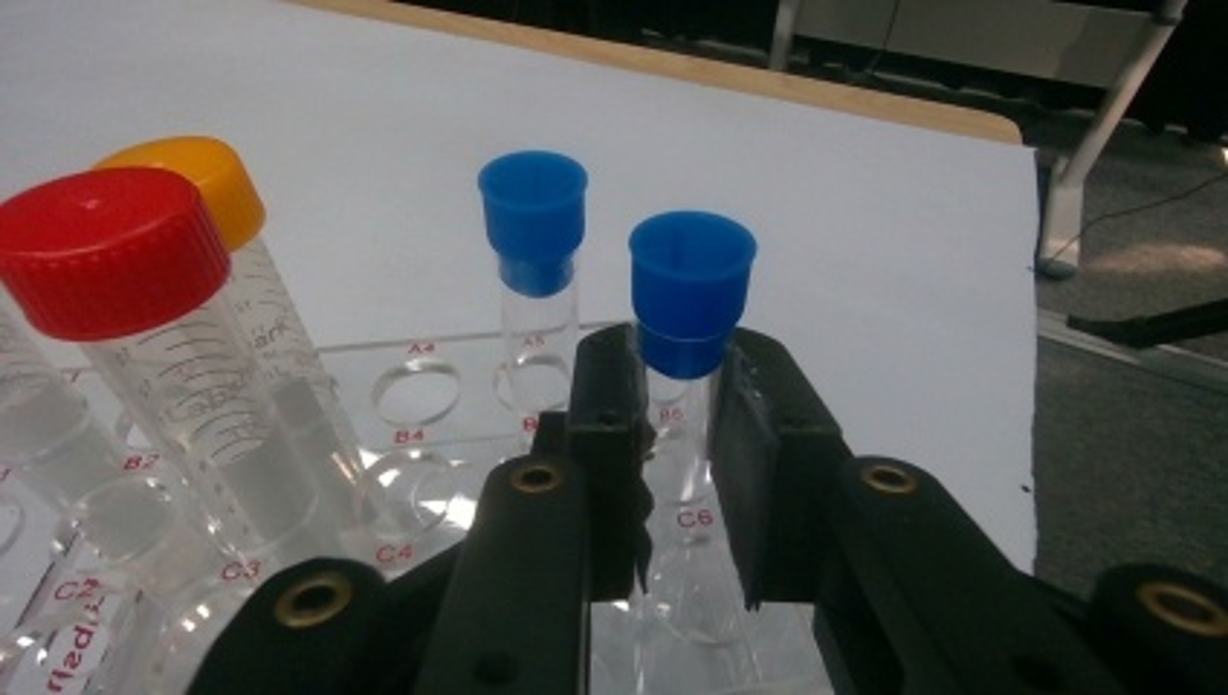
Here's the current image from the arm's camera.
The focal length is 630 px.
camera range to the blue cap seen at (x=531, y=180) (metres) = 0.084
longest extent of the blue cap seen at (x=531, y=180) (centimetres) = 2.0
